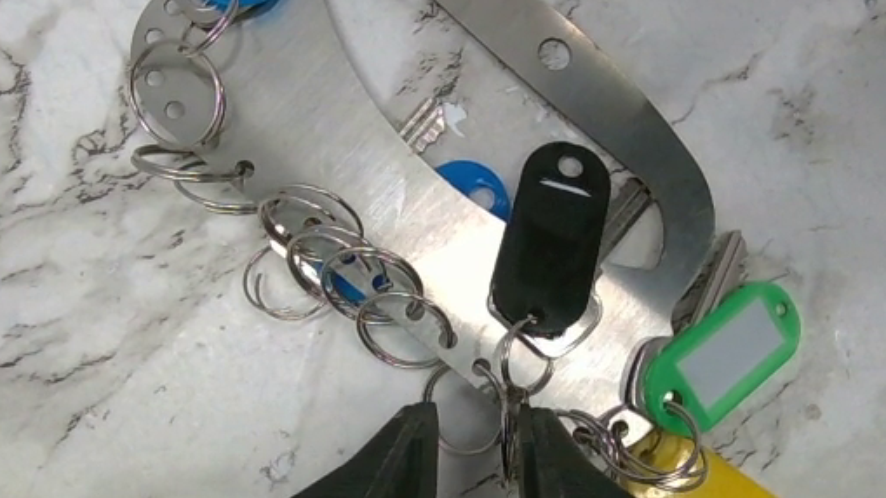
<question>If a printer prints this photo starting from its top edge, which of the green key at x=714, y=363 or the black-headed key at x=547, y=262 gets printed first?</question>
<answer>the black-headed key</answer>
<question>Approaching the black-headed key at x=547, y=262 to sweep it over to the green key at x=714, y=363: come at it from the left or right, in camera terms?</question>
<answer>left</answer>
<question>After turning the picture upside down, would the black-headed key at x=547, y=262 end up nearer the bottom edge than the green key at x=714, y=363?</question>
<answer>yes</answer>
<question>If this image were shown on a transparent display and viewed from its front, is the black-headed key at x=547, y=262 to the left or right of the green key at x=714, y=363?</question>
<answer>left</answer>
